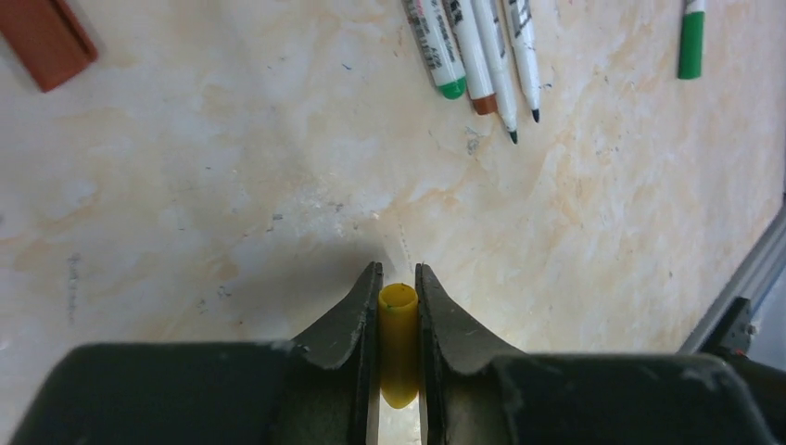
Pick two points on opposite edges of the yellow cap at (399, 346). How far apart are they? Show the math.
Actual span ≈ 3.8 cm
Edges: (398, 283), (401, 408)
Apparent span = √((401 − 398)² + (408 − 283)²) = 125 px
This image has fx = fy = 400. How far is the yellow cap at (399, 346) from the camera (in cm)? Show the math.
Distance from the camera = focal length × actual span / apparent span = 400 × 3.8 / 125 = 12.2 cm
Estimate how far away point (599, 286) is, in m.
0.254
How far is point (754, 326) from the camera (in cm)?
43.5
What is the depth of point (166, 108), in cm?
10.7
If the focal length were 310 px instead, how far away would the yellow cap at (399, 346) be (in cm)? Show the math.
Distance from the camera = focal length × actual span / apparent span = 310 × 3.8 / 125 = 9.4 cm
